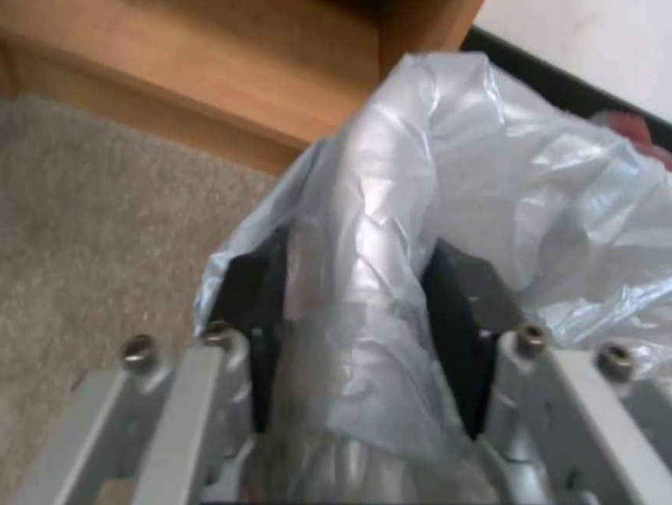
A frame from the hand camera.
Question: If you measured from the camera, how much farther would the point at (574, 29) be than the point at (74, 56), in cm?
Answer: It's 26.8 cm deeper.

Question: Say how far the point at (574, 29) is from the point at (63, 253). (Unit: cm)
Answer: Roughly 73.4 cm in a straight line.

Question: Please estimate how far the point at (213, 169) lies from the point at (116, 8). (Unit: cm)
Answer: Straight line: 15.1 cm.

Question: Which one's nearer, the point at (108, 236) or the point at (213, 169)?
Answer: The point at (108, 236) is nearer the lens.

